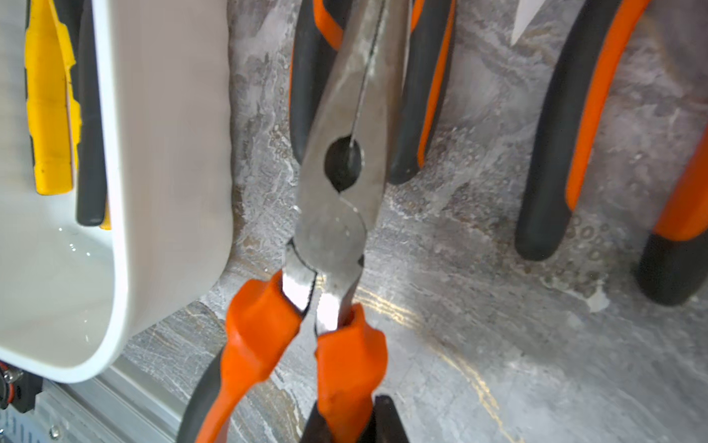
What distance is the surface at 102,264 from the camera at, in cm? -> 20.4 centimeters
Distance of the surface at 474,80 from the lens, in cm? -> 12.0 centimeters
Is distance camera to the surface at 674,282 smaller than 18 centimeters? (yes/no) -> yes
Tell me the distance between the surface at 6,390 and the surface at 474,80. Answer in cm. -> 37.6 centimeters
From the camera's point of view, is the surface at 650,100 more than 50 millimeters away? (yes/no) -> yes
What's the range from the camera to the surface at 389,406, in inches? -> 3.4 inches
